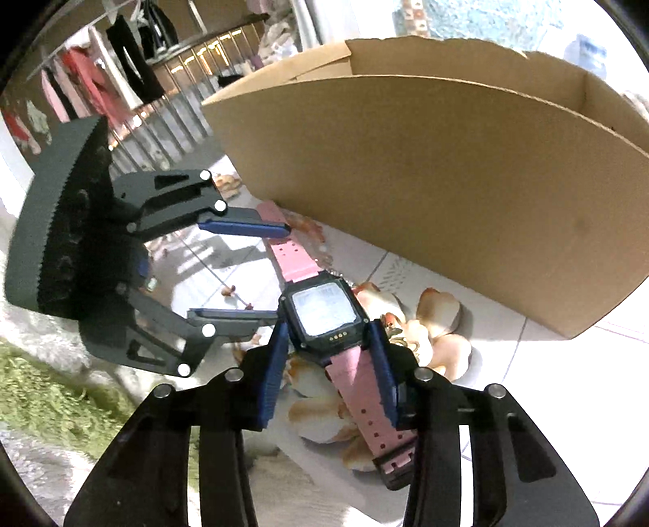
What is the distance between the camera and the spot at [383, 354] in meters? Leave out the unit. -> 0.092
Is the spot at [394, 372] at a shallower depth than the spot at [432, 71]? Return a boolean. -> true
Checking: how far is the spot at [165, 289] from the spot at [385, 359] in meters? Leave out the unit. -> 0.202
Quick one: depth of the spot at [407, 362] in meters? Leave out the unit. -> 0.087
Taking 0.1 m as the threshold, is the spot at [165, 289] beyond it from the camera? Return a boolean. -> true
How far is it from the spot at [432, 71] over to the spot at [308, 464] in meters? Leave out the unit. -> 0.361
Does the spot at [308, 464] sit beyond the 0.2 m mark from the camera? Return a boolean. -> false
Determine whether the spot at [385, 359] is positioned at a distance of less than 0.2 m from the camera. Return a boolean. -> true
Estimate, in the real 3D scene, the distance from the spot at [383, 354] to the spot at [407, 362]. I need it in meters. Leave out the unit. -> 0.010
